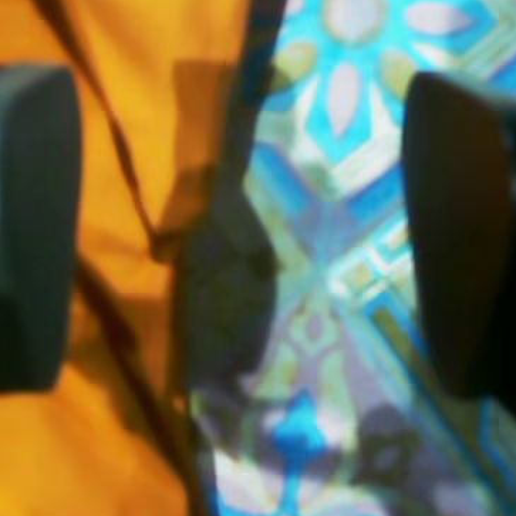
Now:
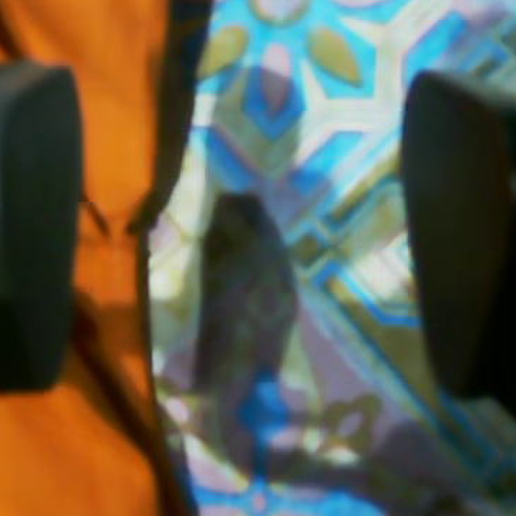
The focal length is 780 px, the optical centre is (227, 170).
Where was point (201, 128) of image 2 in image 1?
[261, 146]
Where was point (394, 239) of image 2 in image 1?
hidden
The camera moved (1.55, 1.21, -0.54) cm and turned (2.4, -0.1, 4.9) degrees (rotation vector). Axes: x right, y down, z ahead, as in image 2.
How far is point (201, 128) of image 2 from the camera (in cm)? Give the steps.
In image 1: (261, 146)
Lens distortion: small
With the camera's turn undone = (261, 146) rotated by (-2.4, 0.1, -4.9) degrees = (262, 176)
Shift in x = 262 - 201 = 61 px
Pixels from centre = 262 - 227 = 35 px
Depth = (focal length * move right - pixels from centre * move ahead) / shift = (780 * 1.55 - 35 * (-0.54)) / 61 = (1209 - (-18.9)) / 61 = 1227.9 / 61 = 20.1 cm
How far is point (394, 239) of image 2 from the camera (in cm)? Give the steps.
In image 1: hidden, so can't triangulate
Depth by eye ~ 19.5 cm
